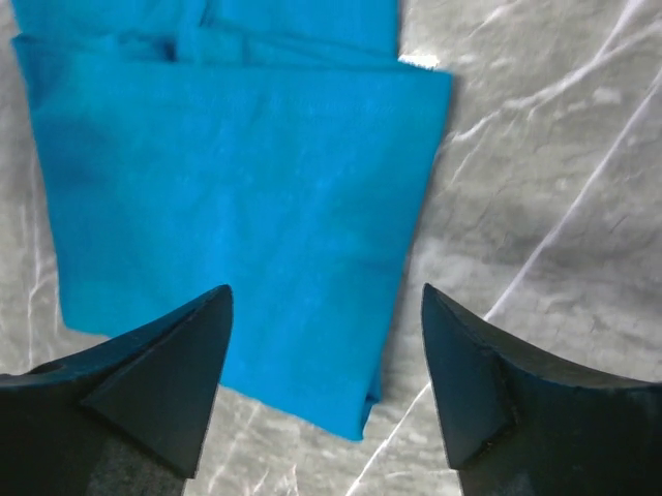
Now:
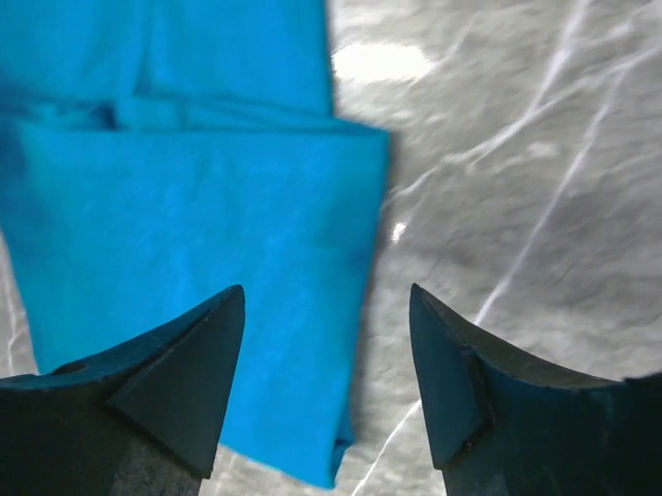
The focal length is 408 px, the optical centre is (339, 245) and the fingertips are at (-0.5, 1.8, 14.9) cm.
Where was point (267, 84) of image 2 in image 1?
[335, 22]
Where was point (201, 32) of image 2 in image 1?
out of view
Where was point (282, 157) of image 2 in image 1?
[341, 97]
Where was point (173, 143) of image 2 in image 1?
[230, 77]
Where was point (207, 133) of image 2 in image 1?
[266, 69]
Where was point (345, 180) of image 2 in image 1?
[404, 122]
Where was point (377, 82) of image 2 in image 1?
[446, 23]
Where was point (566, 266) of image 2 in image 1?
[619, 216]
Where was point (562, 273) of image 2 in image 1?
[614, 223]
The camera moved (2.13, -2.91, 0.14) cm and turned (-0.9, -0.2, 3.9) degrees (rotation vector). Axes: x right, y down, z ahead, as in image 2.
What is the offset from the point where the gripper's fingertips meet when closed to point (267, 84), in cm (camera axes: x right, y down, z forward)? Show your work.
Same point in image 1: (335, 22)
Lens distortion: small
Without the rotation = (335, 22) rotated by (0.9, 0.2, -3.9) degrees = (321, 14)
Parallax in y = 14 - 84 = -70 px
Pixels from centre = 14 - 245 = -231 px
Depth = (focal length · move down - pixels from centre · move ahead) / parallax = (408 · (-2.91) - (-231) · 0.14) / (-70) = (-1187.28 - (-32.34)) / (-70) = -1154.94 / (-70) = 16.5 cm
Right of the camera = (x - centre x) · depth / focal length = (267 - 339) · 16.5 / 408 = -2.9 cm
Down from the camera = (y - centre y) · depth / focal length = (84 - 245) · 16.5 / 408 = -6.5 cm
From the fingertips = (right, down, depth) - fingertips = (-2.9, -6.5, 16.5) - (-0.5, 1.8, 14.9) = (-2.4, -8.3, 1.6) cm
Between the fingers? no
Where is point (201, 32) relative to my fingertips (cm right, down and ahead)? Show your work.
Same point in image 1: out of view, so can't triangulate
Estimated depth ≈ 16.2 cm
Right of the camera ≈ -5.6 cm
Down from the camera ≈ -8.6 cm
From the fingertips = (right, down, depth) - fingertips = (-5.6, -8.6, 16.2) - (-0.5, 1.8, 14.9) = (-5.1, -10.4, 1.3) cm
Between the fingers? no
